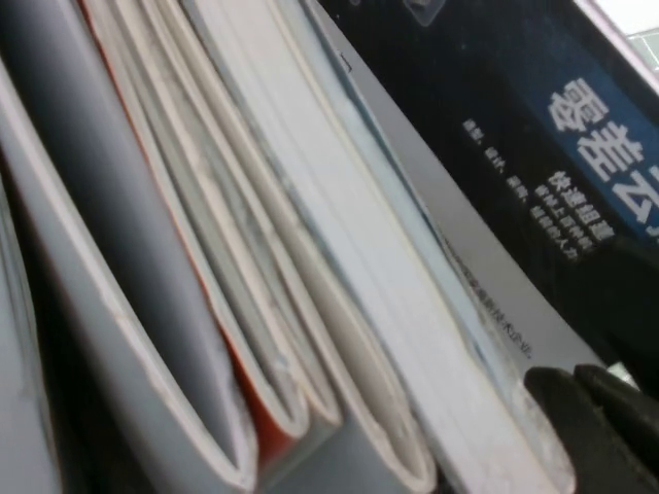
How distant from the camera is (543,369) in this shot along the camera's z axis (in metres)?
0.112

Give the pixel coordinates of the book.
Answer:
(484, 258)

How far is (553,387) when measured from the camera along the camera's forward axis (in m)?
0.104

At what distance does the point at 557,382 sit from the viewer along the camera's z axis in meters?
0.105

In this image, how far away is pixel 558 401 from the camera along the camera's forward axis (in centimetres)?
9.9

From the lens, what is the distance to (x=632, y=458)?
8.3cm

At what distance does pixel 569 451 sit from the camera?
0.085 metres
